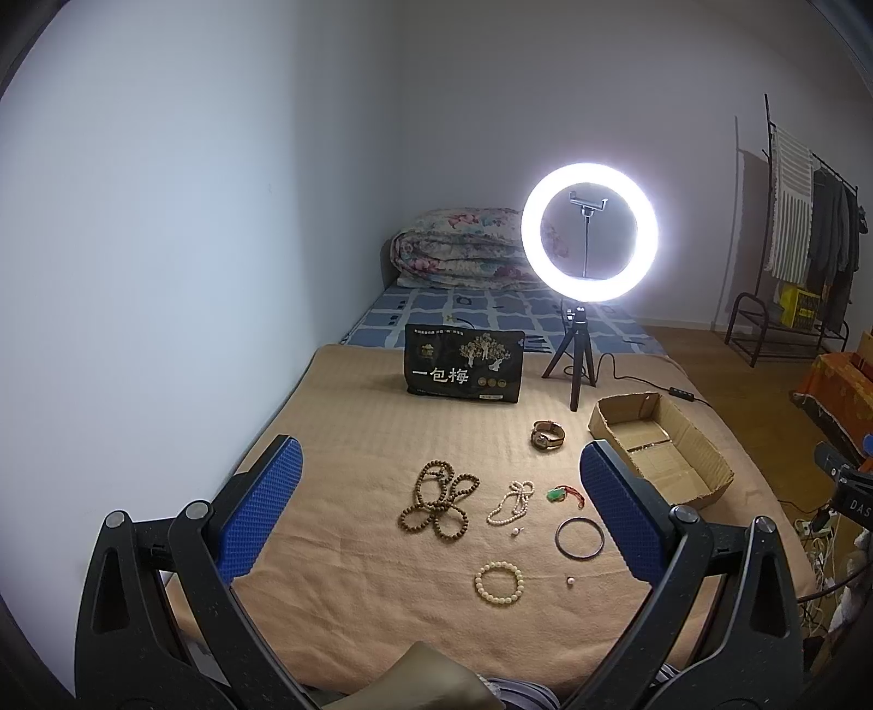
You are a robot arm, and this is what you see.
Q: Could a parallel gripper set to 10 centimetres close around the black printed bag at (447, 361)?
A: No
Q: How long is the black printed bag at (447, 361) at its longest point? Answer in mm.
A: 229 millimetres
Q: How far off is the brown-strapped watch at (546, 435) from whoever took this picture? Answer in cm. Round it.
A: 56 centimetres
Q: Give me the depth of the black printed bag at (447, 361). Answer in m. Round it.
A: 0.66 metres
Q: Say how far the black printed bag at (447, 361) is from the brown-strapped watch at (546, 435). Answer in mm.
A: 237 millimetres
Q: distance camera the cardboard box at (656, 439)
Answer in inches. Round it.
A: 20 inches
